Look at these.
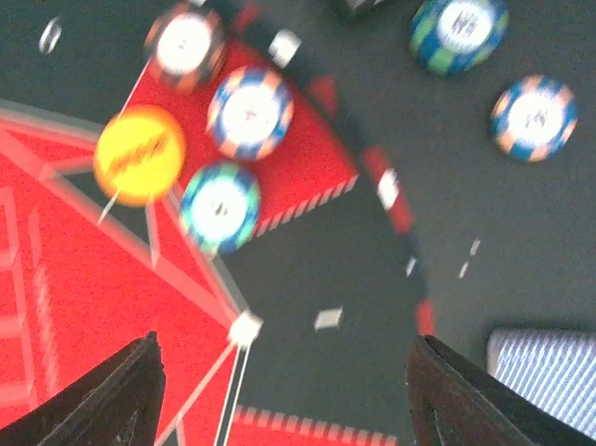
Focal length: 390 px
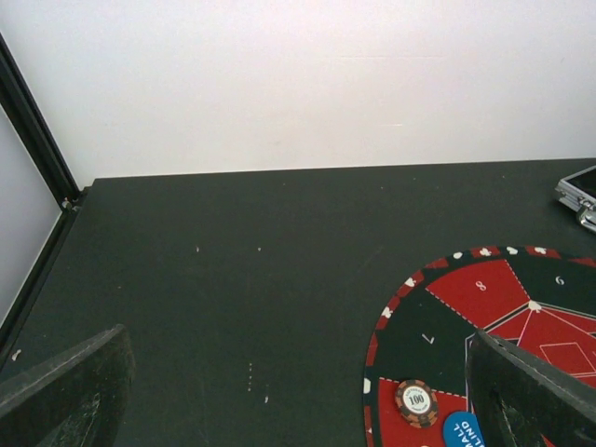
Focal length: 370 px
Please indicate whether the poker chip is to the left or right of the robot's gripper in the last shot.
right
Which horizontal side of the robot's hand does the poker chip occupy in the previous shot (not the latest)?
right
